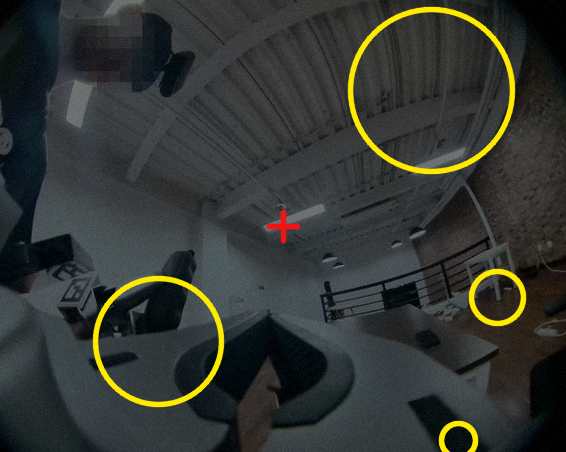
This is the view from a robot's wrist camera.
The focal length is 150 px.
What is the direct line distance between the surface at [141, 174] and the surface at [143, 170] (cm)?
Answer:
Straight line: 9 cm.
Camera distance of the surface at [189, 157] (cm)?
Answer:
The surface at [189, 157] sits about 189 cm away.
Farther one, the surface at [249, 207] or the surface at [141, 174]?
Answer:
It would be the surface at [249, 207].
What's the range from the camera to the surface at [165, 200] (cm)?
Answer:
I'd estimate 206 cm.
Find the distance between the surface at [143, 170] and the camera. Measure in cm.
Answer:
About 178 cm from the camera.
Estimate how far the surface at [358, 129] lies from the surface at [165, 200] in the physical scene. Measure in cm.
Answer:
~323 cm
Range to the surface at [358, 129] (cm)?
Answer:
Approximately 184 cm.
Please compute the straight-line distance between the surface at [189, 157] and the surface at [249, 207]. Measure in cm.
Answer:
About 169 cm apart.
